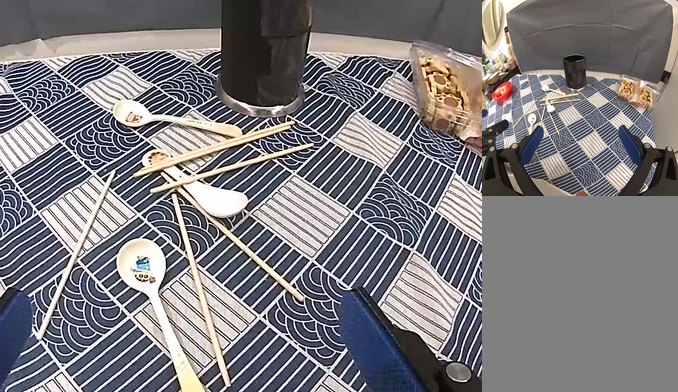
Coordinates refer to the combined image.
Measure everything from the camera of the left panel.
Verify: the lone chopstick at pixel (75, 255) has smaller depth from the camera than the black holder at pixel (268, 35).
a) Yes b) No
a
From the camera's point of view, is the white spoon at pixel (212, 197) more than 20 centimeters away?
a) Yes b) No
a
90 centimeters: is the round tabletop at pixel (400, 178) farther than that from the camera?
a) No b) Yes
a
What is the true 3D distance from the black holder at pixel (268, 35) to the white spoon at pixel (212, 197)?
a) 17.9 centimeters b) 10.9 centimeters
a
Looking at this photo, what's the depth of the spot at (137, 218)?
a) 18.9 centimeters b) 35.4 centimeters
b
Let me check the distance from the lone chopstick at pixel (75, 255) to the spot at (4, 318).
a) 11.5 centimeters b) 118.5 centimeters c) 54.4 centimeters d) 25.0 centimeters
d
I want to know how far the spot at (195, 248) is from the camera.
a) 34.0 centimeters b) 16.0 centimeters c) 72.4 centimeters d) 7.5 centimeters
a
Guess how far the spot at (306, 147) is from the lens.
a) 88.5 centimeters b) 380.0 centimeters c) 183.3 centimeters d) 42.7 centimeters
d
